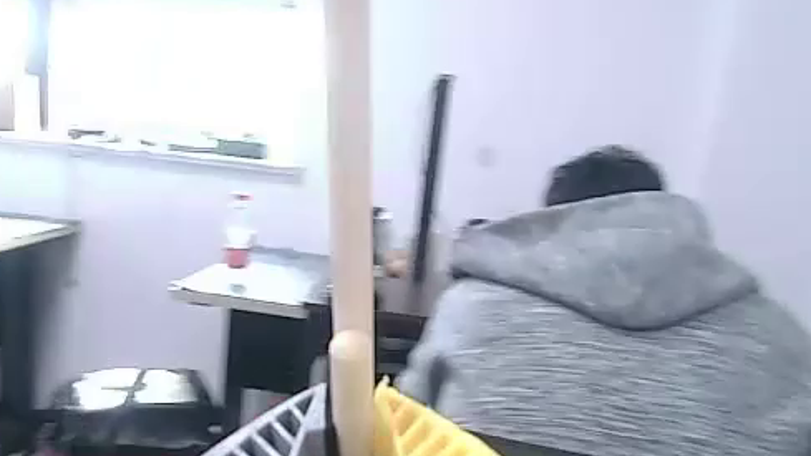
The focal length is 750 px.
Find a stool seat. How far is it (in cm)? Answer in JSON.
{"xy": [118, 413], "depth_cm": 150.2}
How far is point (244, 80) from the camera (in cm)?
205.2
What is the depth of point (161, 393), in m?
1.579
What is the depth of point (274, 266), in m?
1.942
